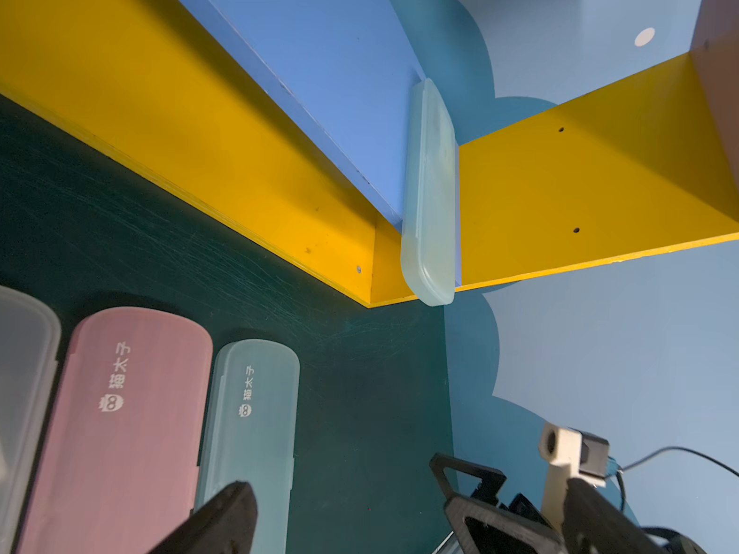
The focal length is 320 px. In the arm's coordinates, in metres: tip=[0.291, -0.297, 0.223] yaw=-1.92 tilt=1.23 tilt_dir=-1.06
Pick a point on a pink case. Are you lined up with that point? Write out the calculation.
Pink case: at (116, 474)
Where the gripper would land, going straight down: (112, 456)
Gap right in the picture ≈ 0.003 m
Gap up in the picture ≈ -0.009 m
Picture right, in the arm's axes = (cos(yaw), sin(yaw)) = (cos(-1.92), sin(-1.92)) = (-0.342, -0.940)
Picture up, in the arm's axes = (-sin(yaw), cos(yaw)) = (0.940, -0.342)
Move = gap right × picture right + gap up × picture up = 0.003 × (-0.342, -0.940) + (-0.009) × (0.940, -0.342) = (-0.009, 0.000) m
New position = tip + move = (0.291, -0.297) + (-0.009, 0.000) = (0.282, -0.297) m
Distance to move = √((-0.009)² + 0.000²) = 0.009 m
Lined up (within 0.02 m)? 0.009 < 0.02, so yes
